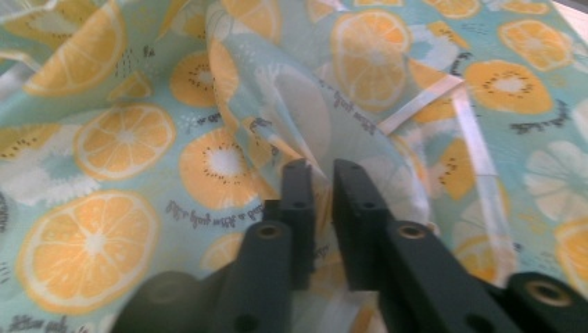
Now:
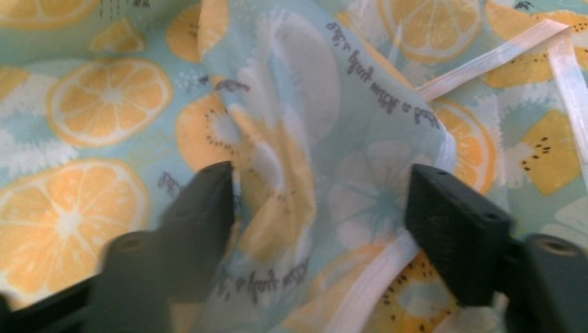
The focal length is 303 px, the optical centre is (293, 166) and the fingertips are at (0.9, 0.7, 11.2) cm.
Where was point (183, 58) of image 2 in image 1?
[184, 103]
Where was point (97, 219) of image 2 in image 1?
[119, 240]
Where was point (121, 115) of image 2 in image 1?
[134, 153]
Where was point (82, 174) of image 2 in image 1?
[104, 203]
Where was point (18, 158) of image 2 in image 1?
[53, 191]
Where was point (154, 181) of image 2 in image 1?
[163, 208]
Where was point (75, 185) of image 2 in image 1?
[98, 212]
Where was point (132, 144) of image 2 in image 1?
[144, 178]
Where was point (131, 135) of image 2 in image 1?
[142, 170]
